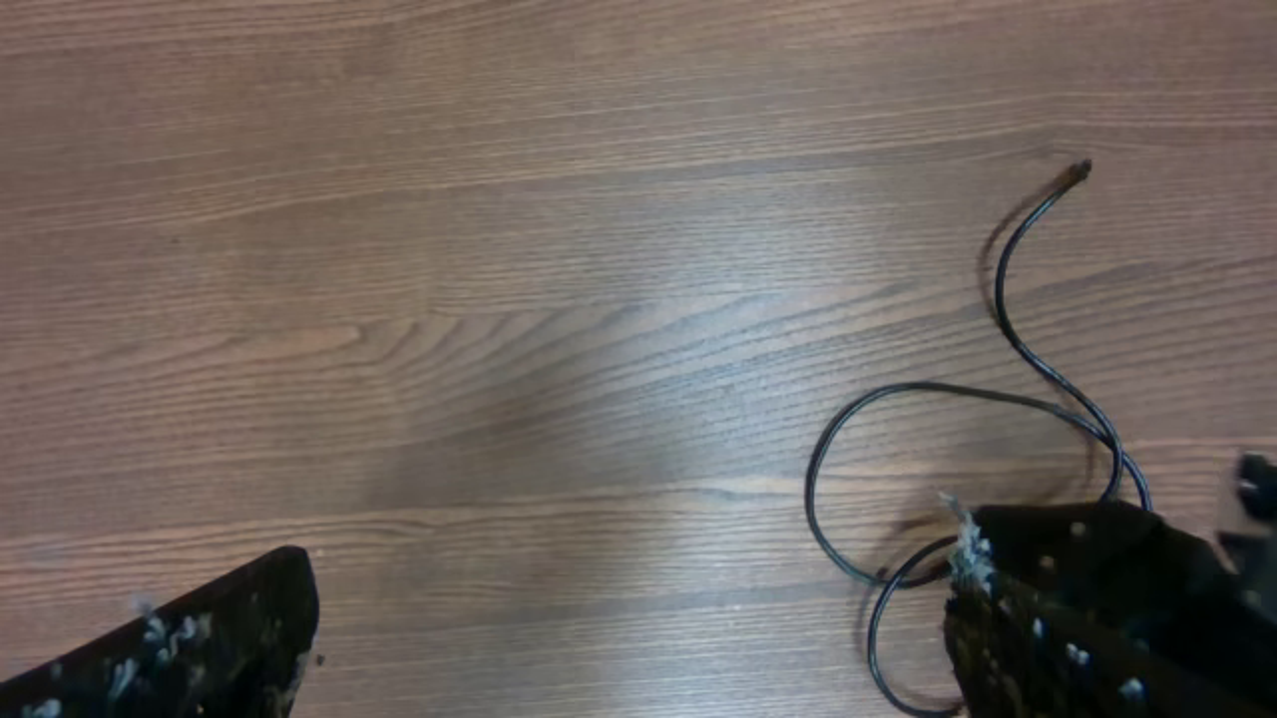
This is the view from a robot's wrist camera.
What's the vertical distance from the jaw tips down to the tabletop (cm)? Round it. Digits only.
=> 33
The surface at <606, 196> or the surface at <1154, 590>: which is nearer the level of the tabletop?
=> surface at <606, 196>
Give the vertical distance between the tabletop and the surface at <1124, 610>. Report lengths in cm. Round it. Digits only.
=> 17
